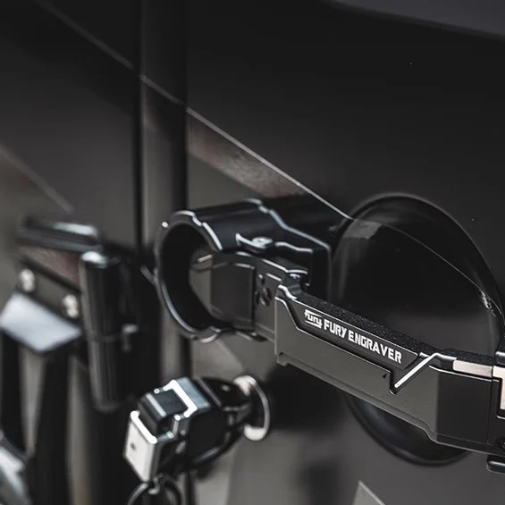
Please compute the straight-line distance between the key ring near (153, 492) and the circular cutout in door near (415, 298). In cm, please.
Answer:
20 centimeters
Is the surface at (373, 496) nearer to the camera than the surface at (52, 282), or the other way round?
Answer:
The surface at (373, 496)
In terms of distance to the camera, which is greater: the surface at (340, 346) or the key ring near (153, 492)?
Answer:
The key ring near (153, 492)
